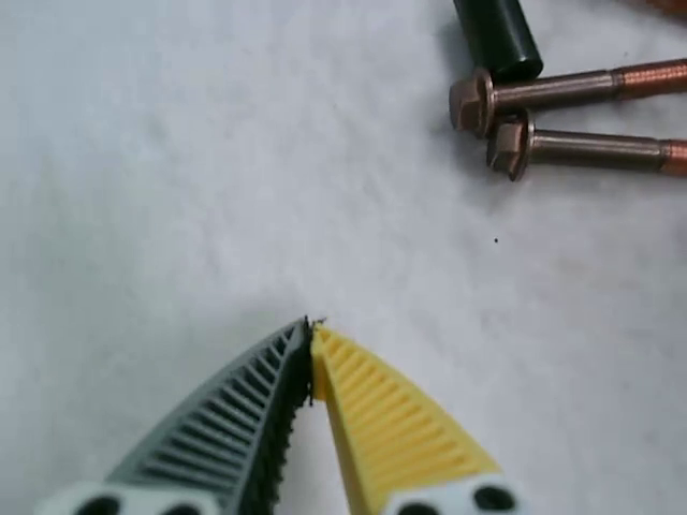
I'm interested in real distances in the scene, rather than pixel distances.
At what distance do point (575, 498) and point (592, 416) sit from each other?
0.071ft

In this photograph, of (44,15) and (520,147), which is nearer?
(520,147)

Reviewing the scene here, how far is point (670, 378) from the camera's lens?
13.2cm

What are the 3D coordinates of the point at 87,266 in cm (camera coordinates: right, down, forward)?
(-8.6, 0.3, 16.1)

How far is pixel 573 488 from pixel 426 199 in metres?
0.090

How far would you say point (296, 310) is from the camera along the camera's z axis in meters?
0.149

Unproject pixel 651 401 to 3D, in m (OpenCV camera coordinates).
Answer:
(0.083, 0.039, 0.131)

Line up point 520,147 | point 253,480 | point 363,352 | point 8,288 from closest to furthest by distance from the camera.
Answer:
point 253,480
point 363,352
point 520,147
point 8,288

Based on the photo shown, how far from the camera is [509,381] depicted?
13.7cm

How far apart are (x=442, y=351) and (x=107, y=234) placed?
11.5 centimetres

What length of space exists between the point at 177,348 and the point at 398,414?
8.3 centimetres

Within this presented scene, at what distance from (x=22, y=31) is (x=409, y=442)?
0.205m

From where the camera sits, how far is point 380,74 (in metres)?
0.160

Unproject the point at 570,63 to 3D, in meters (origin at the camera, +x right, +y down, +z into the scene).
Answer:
(0.070, -0.060, 0.151)

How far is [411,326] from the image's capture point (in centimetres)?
14.3

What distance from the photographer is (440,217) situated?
0.148 m

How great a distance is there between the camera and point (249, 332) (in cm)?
14.9

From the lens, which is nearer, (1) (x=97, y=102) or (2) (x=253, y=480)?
(2) (x=253, y=480)

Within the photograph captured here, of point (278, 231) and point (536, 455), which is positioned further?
point (278, 231)

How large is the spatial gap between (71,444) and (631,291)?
173 mm

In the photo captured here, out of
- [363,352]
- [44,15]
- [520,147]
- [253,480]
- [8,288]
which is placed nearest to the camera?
[253,480]

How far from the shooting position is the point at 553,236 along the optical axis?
0.143 m

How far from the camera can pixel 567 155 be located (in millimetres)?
140
